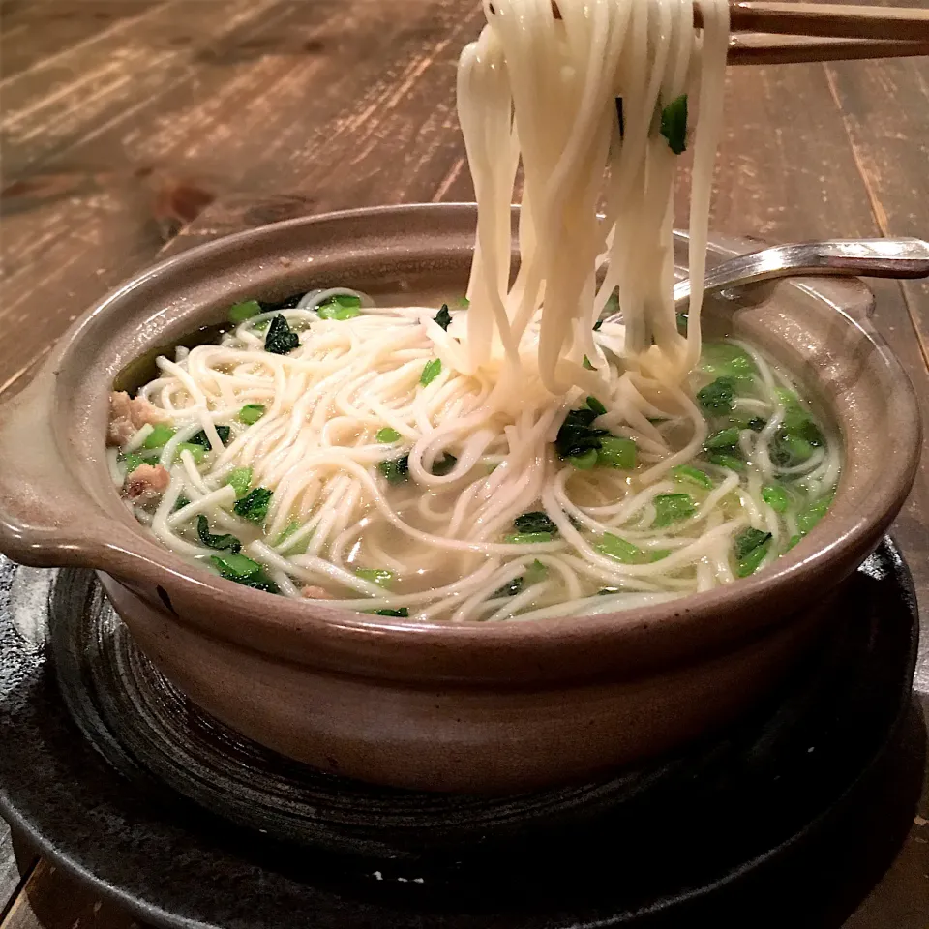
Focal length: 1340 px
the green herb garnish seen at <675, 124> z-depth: 28.9 centimetres.
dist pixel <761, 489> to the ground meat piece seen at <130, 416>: 14.6 centimetres.
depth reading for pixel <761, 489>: 29.7 centimetres.
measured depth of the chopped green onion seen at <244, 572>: 27.6 centimetres.
